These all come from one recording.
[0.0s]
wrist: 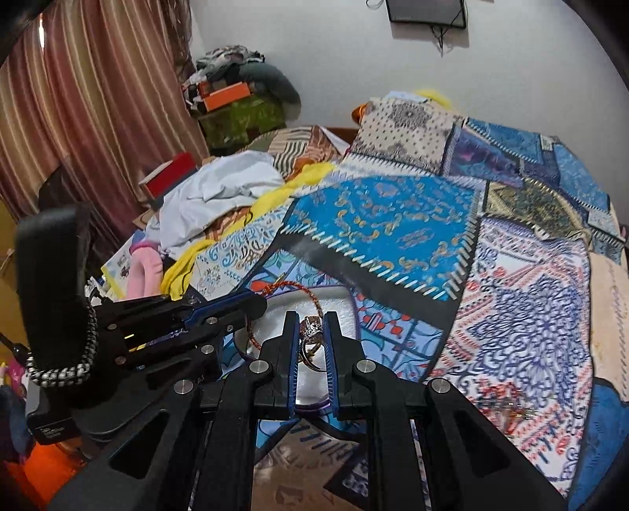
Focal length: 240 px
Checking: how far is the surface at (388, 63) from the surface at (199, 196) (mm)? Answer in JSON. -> {"estimate_mm": 1225}
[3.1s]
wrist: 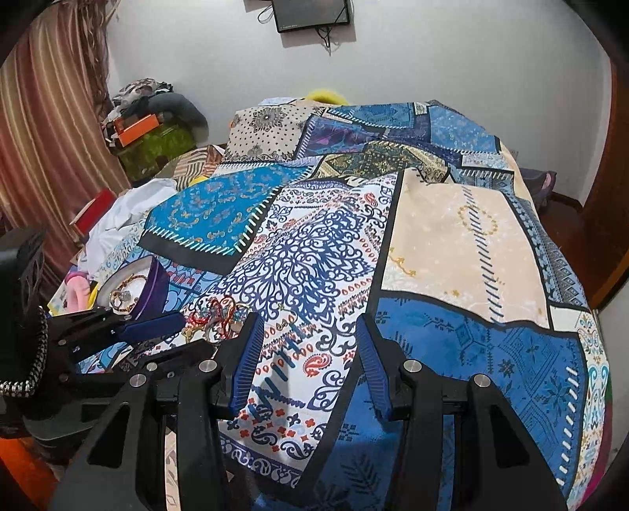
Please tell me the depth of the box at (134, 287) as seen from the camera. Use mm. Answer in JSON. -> {"estimate_mm": 228}
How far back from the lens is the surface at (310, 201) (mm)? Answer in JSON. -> {"estimate_mm": 301}
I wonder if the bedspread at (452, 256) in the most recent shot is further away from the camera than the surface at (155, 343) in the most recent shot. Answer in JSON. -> {"estimate": true}
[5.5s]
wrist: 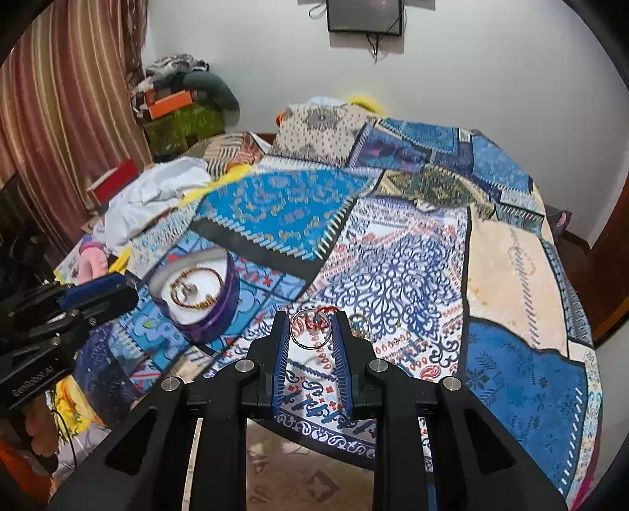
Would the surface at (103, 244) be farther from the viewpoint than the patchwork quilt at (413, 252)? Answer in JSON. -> {"estimate": true}
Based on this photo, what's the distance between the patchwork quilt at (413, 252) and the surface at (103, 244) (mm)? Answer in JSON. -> {"estimate_mm": 845}
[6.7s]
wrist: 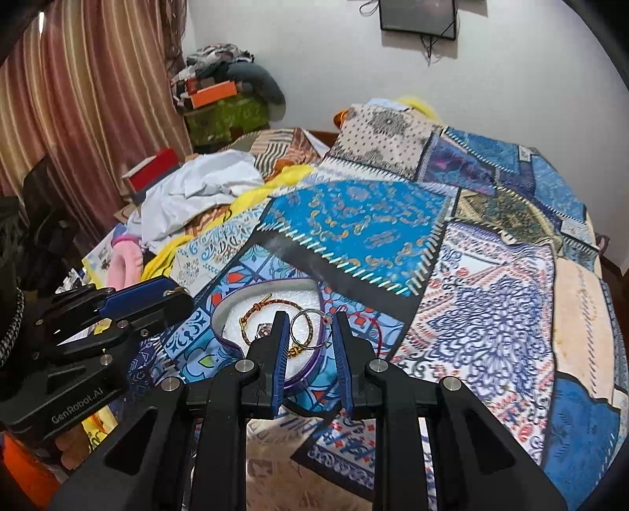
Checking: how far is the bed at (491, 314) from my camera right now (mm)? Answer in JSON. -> {"estimate_mm": 156}
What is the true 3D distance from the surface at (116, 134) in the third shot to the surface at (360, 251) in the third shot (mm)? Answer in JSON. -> {"estimate_mm": 1881}
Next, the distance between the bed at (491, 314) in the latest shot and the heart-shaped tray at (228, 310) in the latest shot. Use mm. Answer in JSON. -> {"estimate_mm": 232}
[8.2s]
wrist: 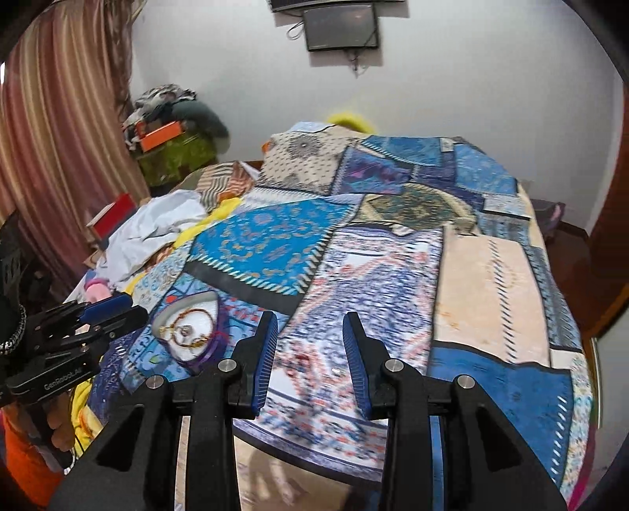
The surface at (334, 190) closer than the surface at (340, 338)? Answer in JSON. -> {"estimate": false}
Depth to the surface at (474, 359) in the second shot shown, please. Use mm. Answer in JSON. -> {"estimate_mm": 117}
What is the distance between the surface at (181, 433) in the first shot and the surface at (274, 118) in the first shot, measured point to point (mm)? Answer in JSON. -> {"estimate_mm": 1791}
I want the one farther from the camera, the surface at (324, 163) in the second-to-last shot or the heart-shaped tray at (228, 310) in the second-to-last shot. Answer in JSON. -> {"estimate": "surface at (324, 163) in the second-to-last shot"}
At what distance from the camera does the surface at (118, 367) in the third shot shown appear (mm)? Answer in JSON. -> {"estimate_mm": 181}
